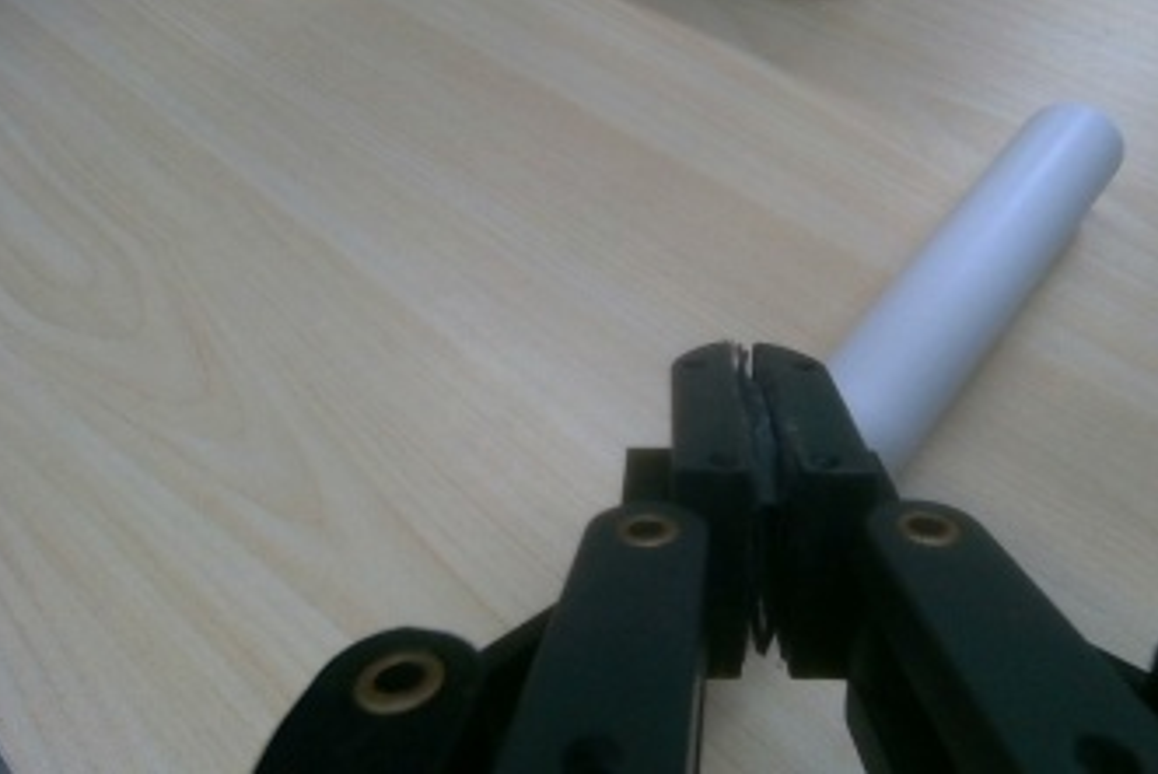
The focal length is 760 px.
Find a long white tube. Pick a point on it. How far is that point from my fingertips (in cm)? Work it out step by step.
Where the fingertips would meet: at (730, 397), depth ~ 11.2 cm
Long white tube: at (904, 362), depth ~ 15.1 cm
Forward = object depth - fingertip depth = 15.1 - 11.2 = 3.9 cm
Right of the fingertips ~ 3.8 cm
Down from the fingertips ~ -0.5 cm
Distance = sqrt(forward**2 + right**2 + down**2) = sqrt(3.9**2 + 3.8**2 + (-0.5)**2) = 5.5 cm
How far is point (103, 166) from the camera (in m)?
0.22
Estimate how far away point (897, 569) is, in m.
0.06
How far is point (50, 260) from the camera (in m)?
0.20
